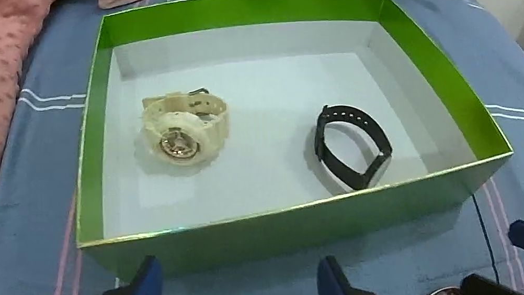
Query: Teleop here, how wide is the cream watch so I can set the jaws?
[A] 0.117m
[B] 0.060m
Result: [B] 0.060m
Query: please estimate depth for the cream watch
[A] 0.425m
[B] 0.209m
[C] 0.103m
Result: [B] 0.209m
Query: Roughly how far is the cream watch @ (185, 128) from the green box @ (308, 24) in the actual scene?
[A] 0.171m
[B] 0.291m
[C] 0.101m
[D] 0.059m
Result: [A] 0.171m
